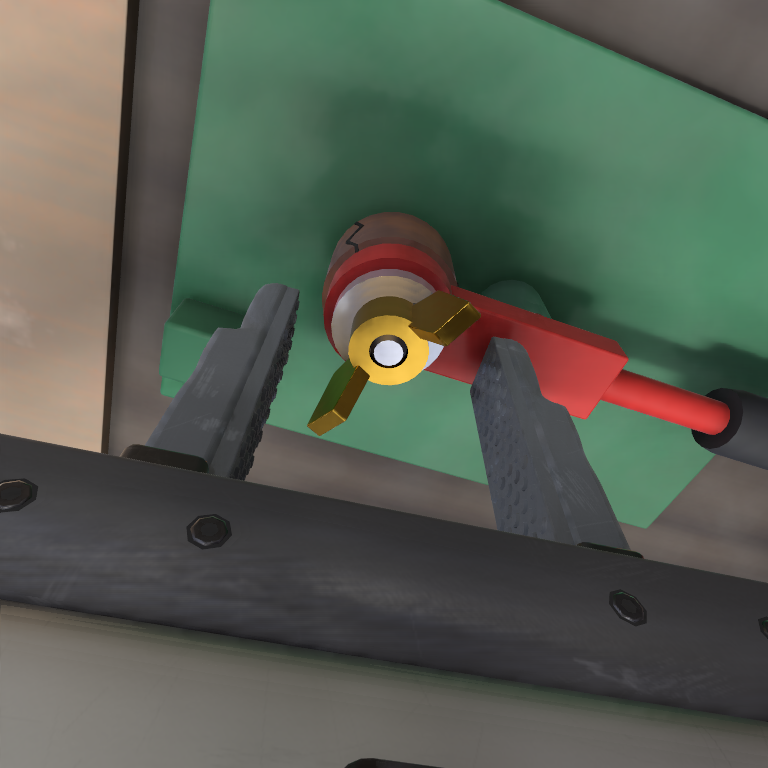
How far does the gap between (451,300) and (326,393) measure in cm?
4.5

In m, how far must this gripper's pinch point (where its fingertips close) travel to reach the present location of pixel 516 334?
0.040

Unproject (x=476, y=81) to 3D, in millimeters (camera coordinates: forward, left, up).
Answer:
(156, -27, 90)

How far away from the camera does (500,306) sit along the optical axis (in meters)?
0.163

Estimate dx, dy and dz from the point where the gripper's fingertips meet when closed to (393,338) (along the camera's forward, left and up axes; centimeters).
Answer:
(-1.1, -0.1, 0.0)

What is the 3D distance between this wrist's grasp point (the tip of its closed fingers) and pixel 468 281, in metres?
0.055

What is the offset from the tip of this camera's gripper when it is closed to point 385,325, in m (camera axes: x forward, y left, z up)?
(-0.013, 0.001, 0.003)

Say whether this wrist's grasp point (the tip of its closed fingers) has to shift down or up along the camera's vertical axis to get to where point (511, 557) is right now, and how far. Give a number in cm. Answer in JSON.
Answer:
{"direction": "down", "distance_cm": 3.4}

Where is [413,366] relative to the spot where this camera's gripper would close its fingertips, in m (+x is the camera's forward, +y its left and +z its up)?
(-0.006, -0.007, -0.007)

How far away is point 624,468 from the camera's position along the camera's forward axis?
240 millimetres

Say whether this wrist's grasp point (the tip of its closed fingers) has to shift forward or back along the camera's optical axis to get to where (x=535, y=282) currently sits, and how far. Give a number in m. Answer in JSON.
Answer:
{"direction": "forward", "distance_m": 0.039}

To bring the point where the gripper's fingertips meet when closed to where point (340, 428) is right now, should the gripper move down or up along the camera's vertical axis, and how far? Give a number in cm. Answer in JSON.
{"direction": "down", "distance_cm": 3.2}

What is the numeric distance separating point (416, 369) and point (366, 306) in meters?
0.022

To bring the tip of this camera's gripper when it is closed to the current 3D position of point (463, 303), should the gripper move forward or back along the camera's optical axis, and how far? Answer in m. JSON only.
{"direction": "back", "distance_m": 0.028}

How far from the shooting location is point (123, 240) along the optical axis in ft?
0.679

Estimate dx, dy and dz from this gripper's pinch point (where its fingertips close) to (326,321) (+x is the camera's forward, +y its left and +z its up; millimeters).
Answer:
(7, 19, 7)

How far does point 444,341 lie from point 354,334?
2.7 centimetres

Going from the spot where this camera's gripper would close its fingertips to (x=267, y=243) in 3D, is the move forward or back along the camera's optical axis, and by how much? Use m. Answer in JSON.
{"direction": "forward", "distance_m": 0.033}

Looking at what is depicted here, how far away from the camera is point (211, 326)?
0.612 feet

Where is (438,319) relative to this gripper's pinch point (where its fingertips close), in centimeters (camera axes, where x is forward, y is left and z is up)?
(-2.4, -1.2, 0.4)
